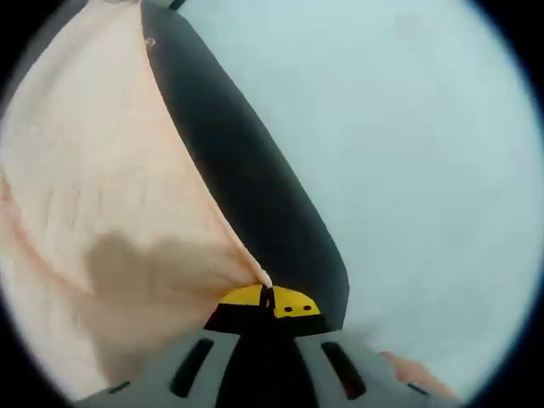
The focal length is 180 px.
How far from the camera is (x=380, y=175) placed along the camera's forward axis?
0.861 ft

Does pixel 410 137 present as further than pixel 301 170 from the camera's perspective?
No

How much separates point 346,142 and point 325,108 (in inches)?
2.87

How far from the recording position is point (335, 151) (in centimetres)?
29.2

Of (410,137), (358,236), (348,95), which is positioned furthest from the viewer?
(358,236)

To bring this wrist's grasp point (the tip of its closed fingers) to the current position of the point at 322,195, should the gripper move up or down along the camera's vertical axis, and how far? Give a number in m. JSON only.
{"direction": "up", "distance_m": 0.070}

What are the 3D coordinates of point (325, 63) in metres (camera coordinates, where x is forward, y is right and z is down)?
(0.251, 0.103, -0.263)

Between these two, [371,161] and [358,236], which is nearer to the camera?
[371,161]

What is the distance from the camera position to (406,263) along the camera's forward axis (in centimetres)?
26.1

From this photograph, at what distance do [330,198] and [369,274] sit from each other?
0.587ft

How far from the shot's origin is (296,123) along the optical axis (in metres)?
0.31

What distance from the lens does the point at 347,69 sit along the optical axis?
0.778ft

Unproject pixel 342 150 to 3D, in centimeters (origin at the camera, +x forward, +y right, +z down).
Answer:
(28.5, 12.4, -9.0)

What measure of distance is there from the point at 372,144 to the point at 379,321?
15.87 inches

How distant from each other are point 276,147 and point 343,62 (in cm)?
21.9

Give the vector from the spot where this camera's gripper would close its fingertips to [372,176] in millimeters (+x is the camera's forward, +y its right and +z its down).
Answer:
(142, 161, -101)

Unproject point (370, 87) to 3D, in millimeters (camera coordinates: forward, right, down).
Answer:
(229, 171, -200)

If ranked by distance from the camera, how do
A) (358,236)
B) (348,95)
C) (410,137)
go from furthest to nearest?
(358,236) → (348,95) → (410,137)

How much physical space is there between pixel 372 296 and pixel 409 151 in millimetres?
302

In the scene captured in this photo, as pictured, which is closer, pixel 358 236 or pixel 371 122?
pixel 371 122

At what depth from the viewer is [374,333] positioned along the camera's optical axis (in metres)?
0.32

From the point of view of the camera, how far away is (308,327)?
0.214 feet

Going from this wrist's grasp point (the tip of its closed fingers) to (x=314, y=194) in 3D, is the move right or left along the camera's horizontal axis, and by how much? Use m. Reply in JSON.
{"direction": "right", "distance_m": 0.068}

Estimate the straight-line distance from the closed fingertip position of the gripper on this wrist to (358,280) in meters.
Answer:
0.28

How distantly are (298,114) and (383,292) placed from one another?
407mm

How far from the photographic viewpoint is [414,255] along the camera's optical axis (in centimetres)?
25.0

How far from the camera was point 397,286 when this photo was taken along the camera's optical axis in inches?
10.85
